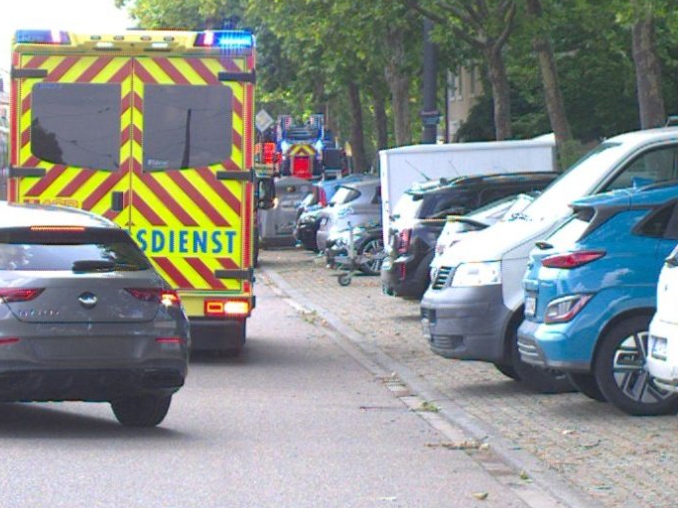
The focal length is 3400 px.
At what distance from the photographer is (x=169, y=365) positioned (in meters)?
21.0

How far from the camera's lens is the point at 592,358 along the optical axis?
22.6m

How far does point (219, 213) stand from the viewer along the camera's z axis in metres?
29.7

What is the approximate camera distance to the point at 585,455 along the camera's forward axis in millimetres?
19719

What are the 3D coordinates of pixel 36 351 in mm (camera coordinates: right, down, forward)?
(-1855, 597, 20834)

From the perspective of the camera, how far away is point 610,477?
18468mm

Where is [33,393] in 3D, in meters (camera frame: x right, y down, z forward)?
(-1.92, 0.87, 21.30)

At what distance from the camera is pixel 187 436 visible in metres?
21.3

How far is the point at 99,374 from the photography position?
68.5 feet

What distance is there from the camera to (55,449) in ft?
65.5

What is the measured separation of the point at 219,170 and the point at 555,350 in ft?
23.1

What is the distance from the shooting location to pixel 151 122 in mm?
29795

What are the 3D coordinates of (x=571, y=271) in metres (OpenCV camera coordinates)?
(1.56, 0.12, 22.91)

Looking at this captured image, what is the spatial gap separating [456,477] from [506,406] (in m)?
5.73
